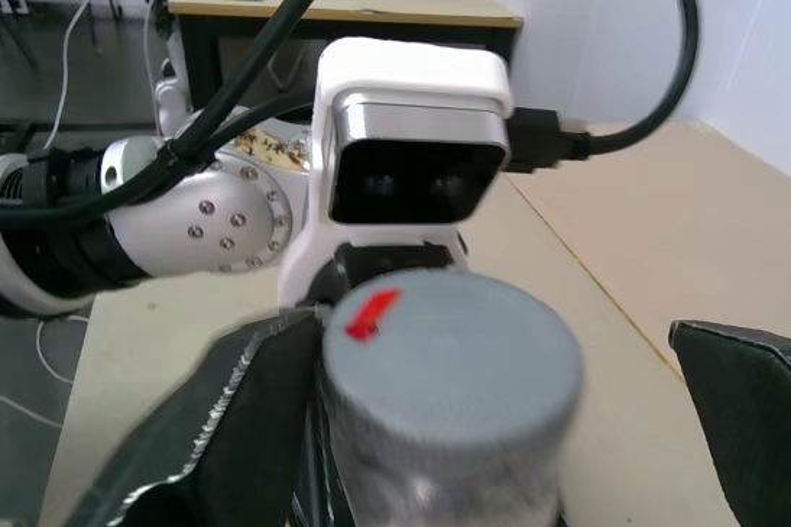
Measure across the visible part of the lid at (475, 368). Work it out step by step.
Real size ≈ 4.3 cm
Endpoints: (326, 368), (580, 368)
Apparent size = 580 - 326 = 254 px
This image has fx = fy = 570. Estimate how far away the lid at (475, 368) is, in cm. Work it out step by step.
Depth = focal length × real size / apparent size = 570 × 4.3 / 254 = 9.6 cm
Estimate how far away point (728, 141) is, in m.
0.823
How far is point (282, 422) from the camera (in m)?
0.077
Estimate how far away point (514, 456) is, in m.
0.085
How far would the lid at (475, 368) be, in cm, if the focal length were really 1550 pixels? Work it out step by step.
Depth = focal length × real size / apparent size = 1550 × 4.3 / 254 = 26.2 cm
